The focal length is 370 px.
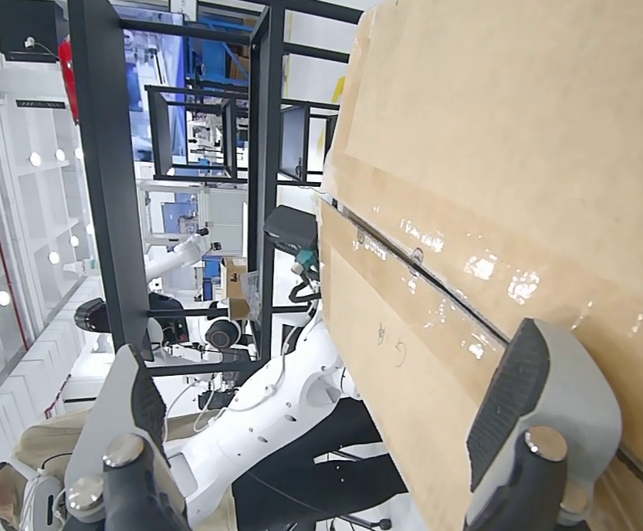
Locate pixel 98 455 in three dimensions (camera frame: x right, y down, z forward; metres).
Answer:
(-0.049, 0.042, 0.078)

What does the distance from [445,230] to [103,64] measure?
2.837 feet

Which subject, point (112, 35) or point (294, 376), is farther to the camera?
point (112, 35)

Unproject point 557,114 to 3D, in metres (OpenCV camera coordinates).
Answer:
(0.071, -0.045, 0.113)

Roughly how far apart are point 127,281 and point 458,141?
0.89 meters

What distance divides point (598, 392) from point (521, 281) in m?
0.04

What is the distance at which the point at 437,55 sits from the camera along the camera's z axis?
6.92 inches

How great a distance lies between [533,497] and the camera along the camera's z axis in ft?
0.20

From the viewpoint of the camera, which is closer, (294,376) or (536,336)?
(536,336)

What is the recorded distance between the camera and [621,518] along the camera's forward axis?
80mm

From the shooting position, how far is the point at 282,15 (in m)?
0.74

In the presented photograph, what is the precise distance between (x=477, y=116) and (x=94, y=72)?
79.7 cm

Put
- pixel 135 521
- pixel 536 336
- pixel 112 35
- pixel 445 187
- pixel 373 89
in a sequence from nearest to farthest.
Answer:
1. pixel 135 521
2. pixel 536 336
3. pixel 445 187
4. pixel 373 89
5. pixel 112 35

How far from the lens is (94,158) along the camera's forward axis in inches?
28.36

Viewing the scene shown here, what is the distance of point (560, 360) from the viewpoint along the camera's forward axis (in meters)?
0.08

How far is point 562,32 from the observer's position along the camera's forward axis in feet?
0.37

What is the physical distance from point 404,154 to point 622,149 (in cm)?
10.5

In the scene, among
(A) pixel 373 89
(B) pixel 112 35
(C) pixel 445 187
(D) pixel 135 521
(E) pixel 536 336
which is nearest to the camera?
(D) pixel 135 521

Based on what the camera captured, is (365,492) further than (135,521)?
Yes

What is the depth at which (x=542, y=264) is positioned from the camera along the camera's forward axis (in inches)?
4.17

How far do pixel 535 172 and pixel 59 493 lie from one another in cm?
113.8

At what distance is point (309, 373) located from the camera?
422 mm

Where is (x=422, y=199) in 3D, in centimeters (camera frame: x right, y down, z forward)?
(4.4, -2.8, 17.1)
